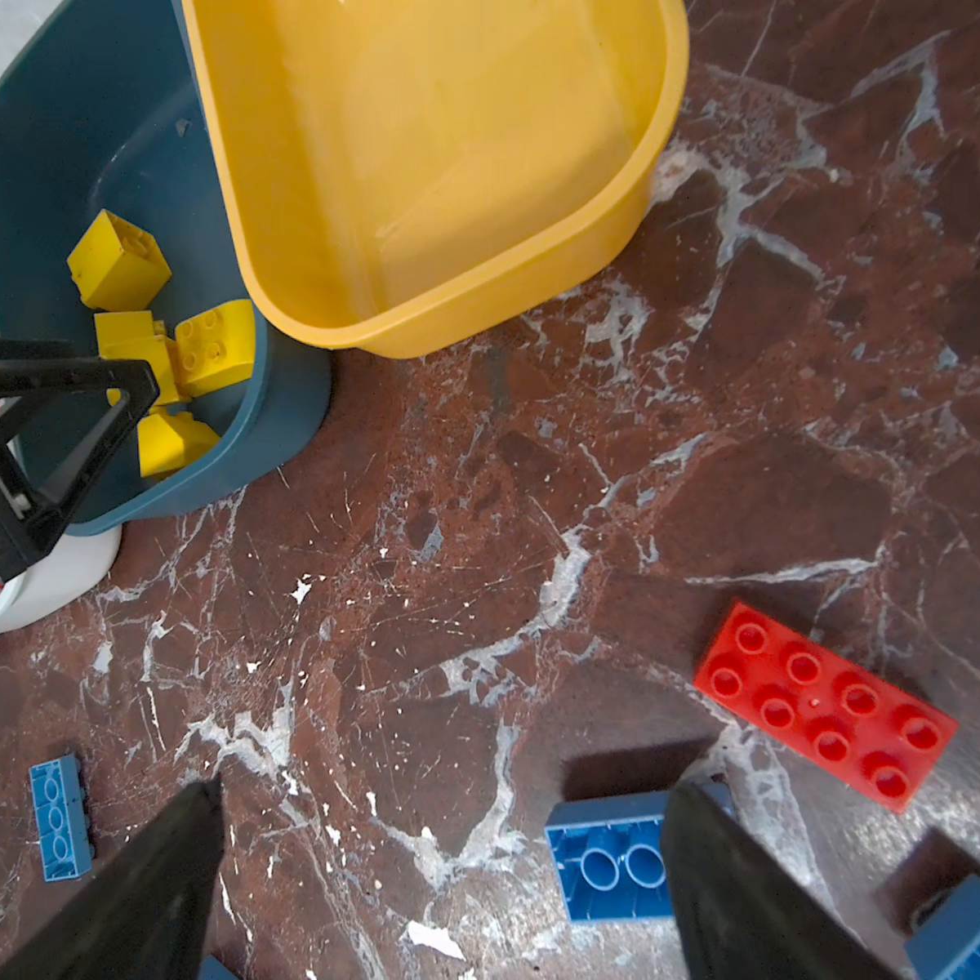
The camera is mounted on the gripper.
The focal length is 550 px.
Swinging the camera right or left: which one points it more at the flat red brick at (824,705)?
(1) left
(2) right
(2) right

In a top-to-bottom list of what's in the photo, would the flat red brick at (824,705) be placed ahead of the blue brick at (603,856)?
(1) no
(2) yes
(2) yes

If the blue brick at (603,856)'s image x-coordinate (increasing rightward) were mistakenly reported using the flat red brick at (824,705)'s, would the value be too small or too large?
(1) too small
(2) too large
(2) too large

